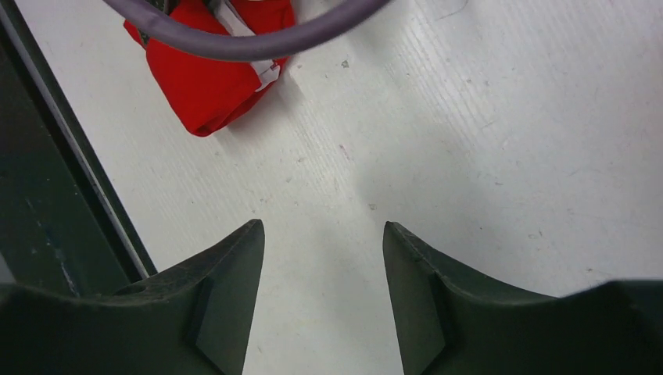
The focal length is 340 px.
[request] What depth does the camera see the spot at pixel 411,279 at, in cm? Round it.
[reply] 10 centimeters
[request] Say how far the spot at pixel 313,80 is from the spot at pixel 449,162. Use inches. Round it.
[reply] 4 inches
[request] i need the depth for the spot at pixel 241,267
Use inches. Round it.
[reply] 4 inches
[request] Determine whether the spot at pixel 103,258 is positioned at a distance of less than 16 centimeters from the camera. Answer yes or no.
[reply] no
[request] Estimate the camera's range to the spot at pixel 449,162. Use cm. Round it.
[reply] 21 centimeters
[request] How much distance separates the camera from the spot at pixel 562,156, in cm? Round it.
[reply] 19 centimeters
